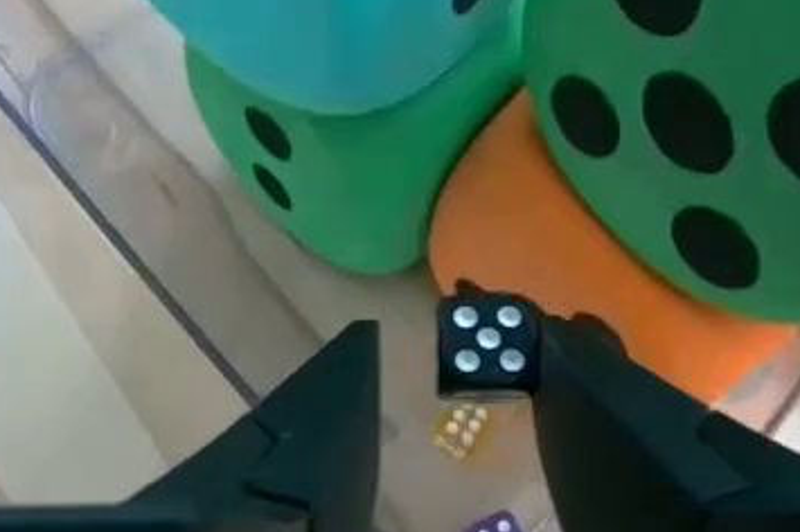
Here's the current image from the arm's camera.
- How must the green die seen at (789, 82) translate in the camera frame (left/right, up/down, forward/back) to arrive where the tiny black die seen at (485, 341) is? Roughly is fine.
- Left by 40 millimetres / down by 36 millimetres / forward by 10 millimetres.
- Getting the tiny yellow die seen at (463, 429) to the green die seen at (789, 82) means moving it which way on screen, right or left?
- Right.
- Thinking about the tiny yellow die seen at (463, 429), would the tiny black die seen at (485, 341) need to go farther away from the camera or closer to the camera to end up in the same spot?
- Farther.
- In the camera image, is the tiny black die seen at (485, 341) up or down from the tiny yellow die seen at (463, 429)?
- Up.
